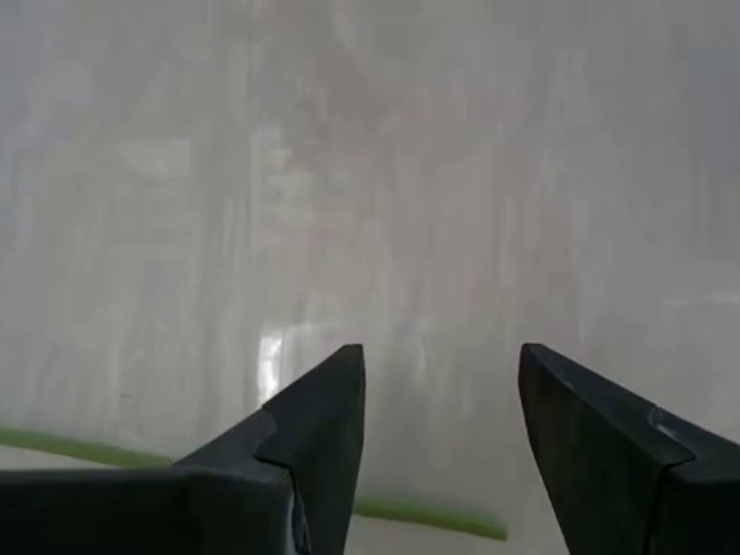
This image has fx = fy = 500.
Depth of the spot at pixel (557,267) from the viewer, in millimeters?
160 mm
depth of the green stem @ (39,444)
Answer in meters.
0.150 m
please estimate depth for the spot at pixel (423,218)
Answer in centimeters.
16.4 cm
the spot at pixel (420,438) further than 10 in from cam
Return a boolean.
false
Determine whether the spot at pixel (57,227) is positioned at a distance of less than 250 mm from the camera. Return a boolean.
true
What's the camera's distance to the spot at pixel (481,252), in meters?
0.161 m
